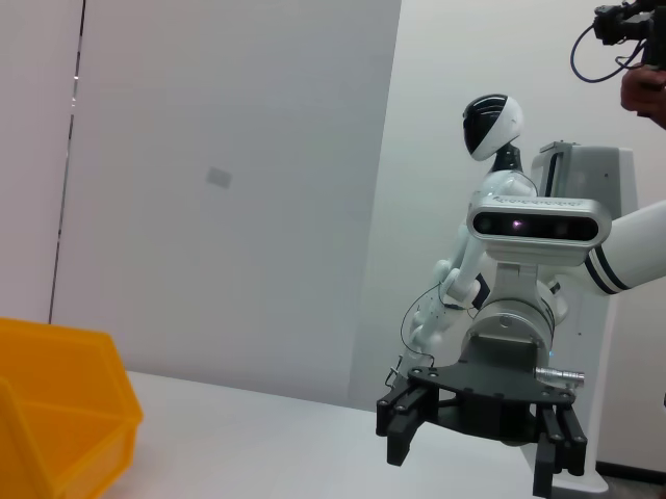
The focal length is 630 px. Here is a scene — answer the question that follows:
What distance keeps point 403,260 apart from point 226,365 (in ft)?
5.51

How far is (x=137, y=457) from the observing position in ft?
1.80

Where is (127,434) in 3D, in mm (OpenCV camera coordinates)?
(-141, 130, 455)

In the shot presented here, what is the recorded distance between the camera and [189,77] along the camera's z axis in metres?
0.80

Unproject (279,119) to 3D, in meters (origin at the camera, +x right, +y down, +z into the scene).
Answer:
(-0.059, -0.169, 0.801)

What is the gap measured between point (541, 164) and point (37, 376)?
70.28 inches

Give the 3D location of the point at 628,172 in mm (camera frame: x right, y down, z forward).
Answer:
(882, -235, 1869)

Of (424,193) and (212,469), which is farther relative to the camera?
(424,193)

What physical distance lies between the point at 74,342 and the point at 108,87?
1.441ft

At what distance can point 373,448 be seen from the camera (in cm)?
64.1

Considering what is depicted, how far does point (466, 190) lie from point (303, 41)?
170.8 centimetres

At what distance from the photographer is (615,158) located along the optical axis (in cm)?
186.5

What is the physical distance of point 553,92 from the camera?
8.157ft

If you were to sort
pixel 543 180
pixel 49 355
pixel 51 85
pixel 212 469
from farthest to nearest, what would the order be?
pixel 543 180 > pixel 51 85 > pixel 212 469 > pixel 49 355

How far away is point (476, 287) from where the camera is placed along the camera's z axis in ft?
6.07

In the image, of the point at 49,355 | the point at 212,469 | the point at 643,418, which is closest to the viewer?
the point at 49,355

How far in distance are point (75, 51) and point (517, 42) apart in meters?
2.05

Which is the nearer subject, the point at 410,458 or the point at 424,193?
the point at 410,458

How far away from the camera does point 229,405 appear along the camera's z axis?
2.337 ft

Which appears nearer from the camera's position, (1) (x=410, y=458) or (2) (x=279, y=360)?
(1) (x=410, y=458)

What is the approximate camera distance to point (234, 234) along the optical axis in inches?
32.02

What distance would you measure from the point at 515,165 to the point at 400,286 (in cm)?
69.7

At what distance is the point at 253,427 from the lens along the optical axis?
653mm
